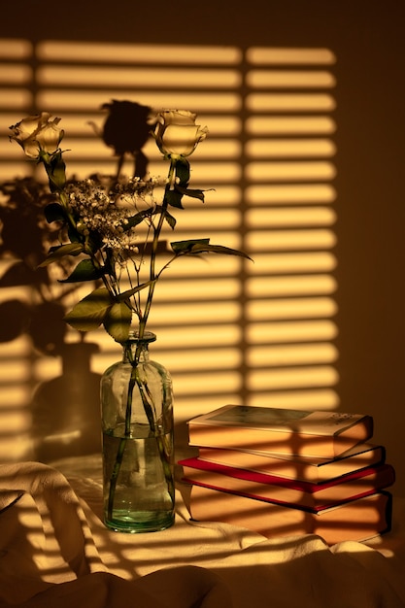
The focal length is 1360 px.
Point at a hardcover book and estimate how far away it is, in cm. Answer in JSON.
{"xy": [286, 485], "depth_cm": 149.3}
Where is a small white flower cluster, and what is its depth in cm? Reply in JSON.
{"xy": [110, 209], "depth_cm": 156.5}
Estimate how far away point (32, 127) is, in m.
1.520
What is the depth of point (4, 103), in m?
1.712
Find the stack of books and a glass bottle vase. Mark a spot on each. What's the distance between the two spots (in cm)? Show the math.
Stack of books: pixel (289, 473), depth ≈ 149.7 cm
Glass bottle vase: pixel (138, 441), depth ≈ 154.3 cm
Gap across the image ≈ 17.2 cm
Depth gap = 154.3 - 149.7 = 4.6 cm
Distance = sqrt(gap across the image^2 + depth gap^2) = sqrt(17.2^2 + 4.6^2) = 17.8 cm
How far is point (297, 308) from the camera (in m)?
1.807
